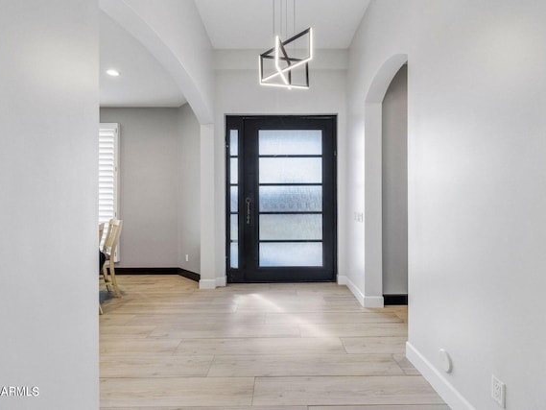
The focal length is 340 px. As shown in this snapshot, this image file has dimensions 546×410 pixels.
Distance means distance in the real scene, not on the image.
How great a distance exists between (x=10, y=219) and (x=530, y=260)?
1954 mm

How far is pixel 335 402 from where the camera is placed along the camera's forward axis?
2033 millimetres

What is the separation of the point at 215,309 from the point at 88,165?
2610 millimetres

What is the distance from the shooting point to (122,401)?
82.0 inches

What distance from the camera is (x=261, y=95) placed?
4.90 meters

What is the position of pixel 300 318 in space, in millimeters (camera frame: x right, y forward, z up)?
(286, 3526, -1161)

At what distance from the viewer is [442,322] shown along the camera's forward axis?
6.85 feet

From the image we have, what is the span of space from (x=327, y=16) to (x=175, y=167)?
11.5 ft

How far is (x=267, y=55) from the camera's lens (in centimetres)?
292

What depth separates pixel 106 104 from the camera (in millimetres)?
5959

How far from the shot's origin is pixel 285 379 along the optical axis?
2308mm

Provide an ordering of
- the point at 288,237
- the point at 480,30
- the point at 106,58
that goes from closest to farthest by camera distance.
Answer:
1. the point at 480,30
2. the point at 106,58
3. the point at 288,237

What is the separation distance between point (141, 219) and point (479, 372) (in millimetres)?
5562

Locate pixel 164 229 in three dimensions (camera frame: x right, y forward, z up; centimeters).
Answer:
(-191, 610, -44)

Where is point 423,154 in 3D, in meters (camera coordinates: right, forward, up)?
(1.04, 2.36, 0.35)

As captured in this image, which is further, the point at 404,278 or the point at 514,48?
the point at 404,278

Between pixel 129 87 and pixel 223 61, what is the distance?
4.99 ft

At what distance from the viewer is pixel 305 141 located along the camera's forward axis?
5041mm

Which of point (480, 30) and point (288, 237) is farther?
point (288, 237)

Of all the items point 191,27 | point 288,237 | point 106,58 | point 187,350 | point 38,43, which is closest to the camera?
point 38,43

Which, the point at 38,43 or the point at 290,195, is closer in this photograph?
the point at 38,43

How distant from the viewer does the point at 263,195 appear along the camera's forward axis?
16.6ft

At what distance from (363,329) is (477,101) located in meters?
2.24
